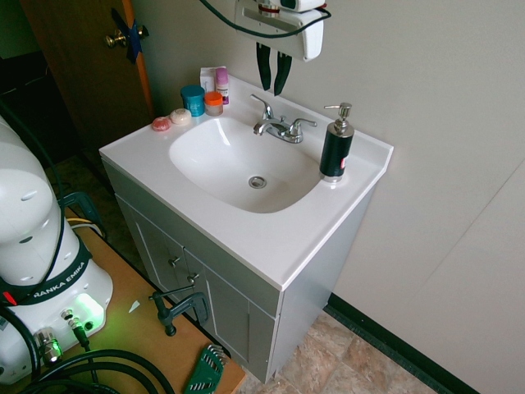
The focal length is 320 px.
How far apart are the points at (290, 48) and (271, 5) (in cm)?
7.4
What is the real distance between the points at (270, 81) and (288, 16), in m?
0.168
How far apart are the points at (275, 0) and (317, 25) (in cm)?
8.0
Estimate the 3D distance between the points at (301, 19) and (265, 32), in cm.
9.9
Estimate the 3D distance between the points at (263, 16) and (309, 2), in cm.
11.2
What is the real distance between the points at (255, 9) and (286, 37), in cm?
8.8
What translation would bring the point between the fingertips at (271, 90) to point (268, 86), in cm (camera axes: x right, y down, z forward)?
-0.7, -1.1, 0.6
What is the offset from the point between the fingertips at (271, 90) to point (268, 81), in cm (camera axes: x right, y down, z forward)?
-0.7, -1.8, -0.2
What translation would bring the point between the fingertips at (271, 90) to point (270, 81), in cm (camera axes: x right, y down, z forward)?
-0.3, -2.0, 0.1
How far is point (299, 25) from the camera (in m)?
0.532
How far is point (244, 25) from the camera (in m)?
0.623
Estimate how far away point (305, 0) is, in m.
0.494
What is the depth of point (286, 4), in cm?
51.2
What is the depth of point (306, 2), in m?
0.496
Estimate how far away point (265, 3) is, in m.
0.545
